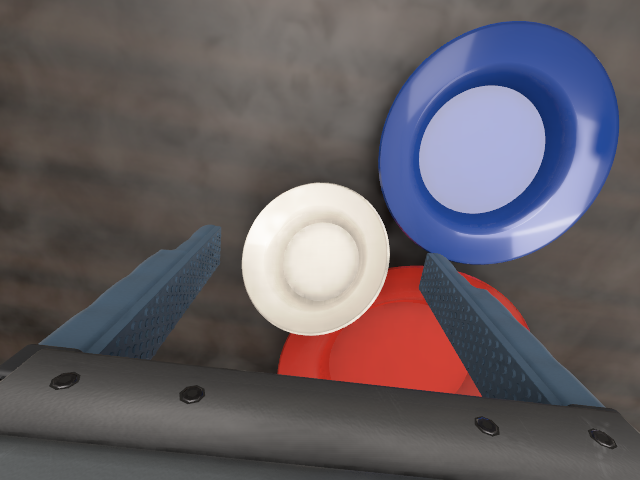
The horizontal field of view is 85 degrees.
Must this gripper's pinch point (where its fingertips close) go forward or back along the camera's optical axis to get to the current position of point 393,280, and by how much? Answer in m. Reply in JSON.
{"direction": "forward", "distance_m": 0.033}

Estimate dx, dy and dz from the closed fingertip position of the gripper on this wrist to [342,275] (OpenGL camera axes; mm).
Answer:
(13, -13, -26)

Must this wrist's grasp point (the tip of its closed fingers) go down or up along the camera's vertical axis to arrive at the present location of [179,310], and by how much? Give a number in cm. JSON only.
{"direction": "down", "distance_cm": 1.9}

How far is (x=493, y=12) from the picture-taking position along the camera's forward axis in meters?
0.211

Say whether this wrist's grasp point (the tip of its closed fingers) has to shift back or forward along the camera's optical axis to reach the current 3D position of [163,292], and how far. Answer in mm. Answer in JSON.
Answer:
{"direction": "back", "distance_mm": 80}

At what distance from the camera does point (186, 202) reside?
0.250m

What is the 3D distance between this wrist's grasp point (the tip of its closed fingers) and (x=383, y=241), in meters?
0.039

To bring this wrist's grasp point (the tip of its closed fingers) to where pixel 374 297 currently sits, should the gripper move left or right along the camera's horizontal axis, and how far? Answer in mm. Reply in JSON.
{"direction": "right", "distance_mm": 30}

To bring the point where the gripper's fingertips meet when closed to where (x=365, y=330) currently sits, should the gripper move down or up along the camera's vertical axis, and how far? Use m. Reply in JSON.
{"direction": "down", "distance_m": 0.061}

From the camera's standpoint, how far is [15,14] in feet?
0.698

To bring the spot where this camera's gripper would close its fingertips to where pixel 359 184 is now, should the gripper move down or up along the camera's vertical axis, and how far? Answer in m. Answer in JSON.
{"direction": "up", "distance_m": 0.050}

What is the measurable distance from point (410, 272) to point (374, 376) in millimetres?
109

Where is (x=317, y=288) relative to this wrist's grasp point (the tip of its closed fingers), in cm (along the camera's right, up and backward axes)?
(-0.3, -2.2, -2.9)

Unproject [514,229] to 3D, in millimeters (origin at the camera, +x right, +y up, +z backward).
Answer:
(130, 7, -234)

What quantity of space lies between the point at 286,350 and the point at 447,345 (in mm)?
130

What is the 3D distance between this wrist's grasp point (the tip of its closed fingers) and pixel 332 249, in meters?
0.034

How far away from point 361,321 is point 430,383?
0.085m

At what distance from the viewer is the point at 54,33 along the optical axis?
216mm

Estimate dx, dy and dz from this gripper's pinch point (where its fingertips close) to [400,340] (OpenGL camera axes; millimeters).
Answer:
(63, -70, -73)

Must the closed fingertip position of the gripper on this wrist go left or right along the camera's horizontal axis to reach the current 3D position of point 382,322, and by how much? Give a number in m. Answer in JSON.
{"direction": "right", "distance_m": 0.048}
